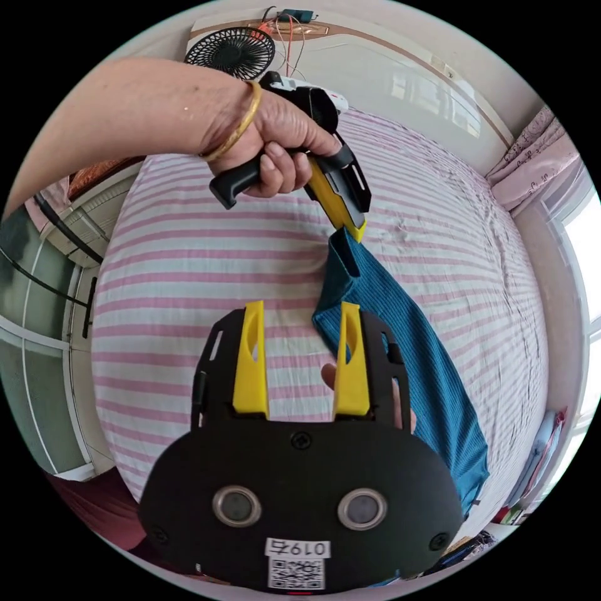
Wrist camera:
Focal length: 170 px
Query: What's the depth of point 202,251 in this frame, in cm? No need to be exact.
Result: 21
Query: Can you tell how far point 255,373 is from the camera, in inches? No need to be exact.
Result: 3
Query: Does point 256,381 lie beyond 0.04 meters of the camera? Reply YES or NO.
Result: YES
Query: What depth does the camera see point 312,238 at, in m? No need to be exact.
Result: 0.24
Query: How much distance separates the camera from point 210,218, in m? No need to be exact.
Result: 0.23
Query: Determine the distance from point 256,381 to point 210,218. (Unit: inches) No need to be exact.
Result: 10
